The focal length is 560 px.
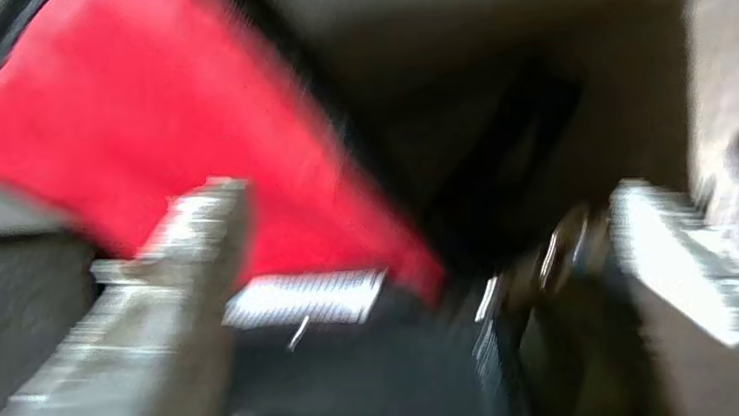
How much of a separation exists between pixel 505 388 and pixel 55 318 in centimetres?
61.8

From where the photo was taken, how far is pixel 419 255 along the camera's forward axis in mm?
233

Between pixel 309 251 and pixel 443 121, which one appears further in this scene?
pixel 443 121

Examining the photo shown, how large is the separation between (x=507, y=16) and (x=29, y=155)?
0.245 m

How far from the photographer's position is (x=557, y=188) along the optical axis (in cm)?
33.3

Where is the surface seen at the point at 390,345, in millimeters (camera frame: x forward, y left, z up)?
(240, -9, -59)

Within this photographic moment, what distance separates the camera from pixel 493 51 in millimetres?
319

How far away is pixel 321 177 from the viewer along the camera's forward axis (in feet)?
0.747

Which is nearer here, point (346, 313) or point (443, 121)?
point (346, 313)

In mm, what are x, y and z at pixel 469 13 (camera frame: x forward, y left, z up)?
(267, -47, 91)

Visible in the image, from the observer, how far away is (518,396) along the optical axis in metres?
0.207

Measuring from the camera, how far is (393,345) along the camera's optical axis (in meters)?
0.239

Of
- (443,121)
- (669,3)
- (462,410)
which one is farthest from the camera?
(443,121)

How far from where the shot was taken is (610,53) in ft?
0.998

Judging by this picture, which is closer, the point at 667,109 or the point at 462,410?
the point at 462,410

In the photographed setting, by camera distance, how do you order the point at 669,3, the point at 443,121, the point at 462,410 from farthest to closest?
the point at 443,121 → the point at 669,3 → the point at 462,410

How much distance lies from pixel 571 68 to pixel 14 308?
63.2 cm

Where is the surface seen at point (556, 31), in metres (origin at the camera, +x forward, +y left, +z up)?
(0.305, -0.102, 0.095)

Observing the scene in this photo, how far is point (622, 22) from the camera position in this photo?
0.976 feet

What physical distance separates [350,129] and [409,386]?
108 mm

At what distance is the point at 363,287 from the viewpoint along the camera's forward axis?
0.837ft

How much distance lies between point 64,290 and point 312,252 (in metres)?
0.535

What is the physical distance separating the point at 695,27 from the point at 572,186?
0.333 feet
